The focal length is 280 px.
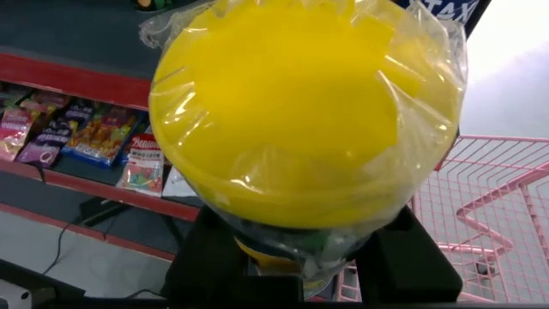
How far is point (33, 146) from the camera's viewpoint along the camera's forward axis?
80.2 centimetres

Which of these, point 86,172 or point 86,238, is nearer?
point 86,172

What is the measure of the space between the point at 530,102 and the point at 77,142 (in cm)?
233.5

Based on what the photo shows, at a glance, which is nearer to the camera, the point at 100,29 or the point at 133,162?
the point at 100,29

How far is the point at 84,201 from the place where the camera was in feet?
3.692

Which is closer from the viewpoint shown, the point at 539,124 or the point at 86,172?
the point at 86,172

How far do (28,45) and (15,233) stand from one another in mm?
1152

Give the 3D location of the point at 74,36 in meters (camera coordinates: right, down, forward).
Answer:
(-0.292, -0.177, 0.413)

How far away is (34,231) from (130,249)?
1.413ft

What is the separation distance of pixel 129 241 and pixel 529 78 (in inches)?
97.54

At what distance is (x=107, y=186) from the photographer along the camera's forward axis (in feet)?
2.425

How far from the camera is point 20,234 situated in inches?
45.61

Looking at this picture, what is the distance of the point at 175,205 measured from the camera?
2.364 ft

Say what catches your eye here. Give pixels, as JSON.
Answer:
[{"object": "yellow lid", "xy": [310, 112]}, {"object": "pink cart", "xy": [497, 206]}]

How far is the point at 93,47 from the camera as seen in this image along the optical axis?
0.395m

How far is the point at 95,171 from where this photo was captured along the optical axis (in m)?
0.760

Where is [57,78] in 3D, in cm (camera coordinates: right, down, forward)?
(-29.6, -10.7, 38.6)

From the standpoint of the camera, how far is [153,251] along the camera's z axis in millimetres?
1070
